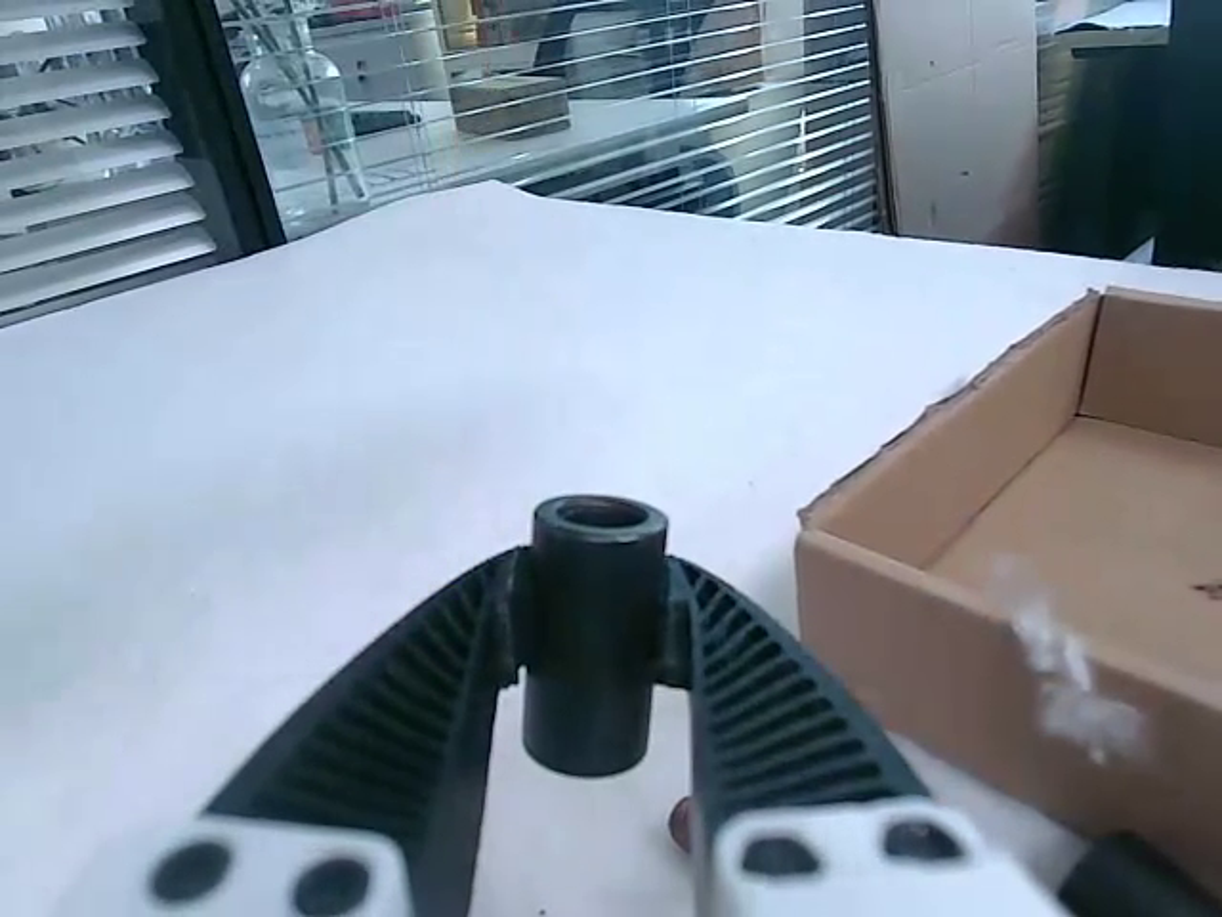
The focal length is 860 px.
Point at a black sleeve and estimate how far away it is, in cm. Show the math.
Position in the image: (592, 669)
Edges: (578, 776), (597, 496)
Apparent span = sqrt((597 - 578)**2 + (776 - 496)**2) = 281 px
Real span ~ 3.8 cm
Distance from the camera = focal length * real span / apparent span = 860 * 3.8 / 281 = 11.6 cm
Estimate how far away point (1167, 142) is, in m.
0.533
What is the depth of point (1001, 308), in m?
0.358
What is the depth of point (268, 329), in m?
0.450
